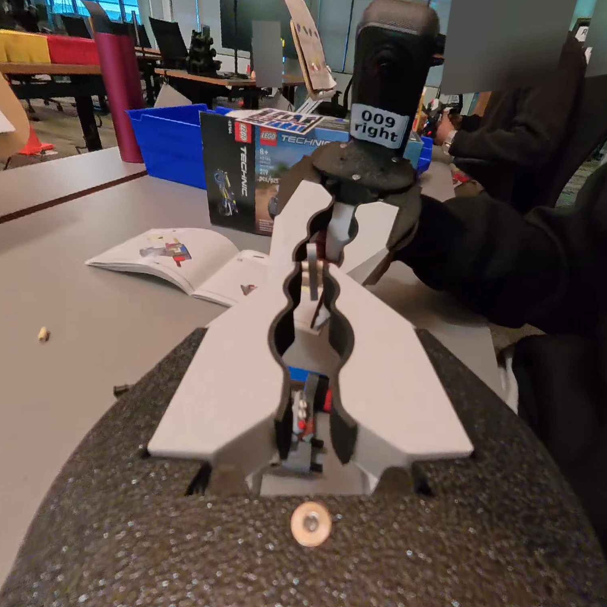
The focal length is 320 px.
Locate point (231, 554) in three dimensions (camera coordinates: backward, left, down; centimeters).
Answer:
(-4.7, 1.0, 3.6)

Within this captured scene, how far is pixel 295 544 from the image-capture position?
0.048 metres

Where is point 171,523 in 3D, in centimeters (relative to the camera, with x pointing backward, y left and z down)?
(-5.1, 2.0, 3.4)

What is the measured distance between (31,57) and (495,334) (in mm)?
2192

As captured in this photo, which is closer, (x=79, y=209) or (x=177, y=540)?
(x=177, y=540)

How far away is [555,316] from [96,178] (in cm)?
69.5

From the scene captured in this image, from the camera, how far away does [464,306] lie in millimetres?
358

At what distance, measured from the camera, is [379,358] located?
0.280ft

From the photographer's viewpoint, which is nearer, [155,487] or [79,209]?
[155,487]

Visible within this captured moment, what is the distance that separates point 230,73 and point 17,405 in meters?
3.940

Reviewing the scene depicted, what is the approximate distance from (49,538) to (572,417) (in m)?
0.307

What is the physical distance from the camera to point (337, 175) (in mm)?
217

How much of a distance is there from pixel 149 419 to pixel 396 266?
38.6cm

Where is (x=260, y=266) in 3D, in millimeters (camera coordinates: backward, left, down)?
(-378, 49, -43)

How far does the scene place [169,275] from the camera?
0.323m

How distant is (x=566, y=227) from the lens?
31.4 cm

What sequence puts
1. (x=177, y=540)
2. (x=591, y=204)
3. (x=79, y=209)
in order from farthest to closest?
1. (x=79, y=209)
2. (x=591, y=204)
3. (x=177, y=540)

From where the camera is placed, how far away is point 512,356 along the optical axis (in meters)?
0.343

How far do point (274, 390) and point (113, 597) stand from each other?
0.042 m

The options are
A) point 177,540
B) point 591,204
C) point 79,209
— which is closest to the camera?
point 177,540

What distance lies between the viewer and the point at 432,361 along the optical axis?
84mm

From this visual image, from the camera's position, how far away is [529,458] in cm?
6.2
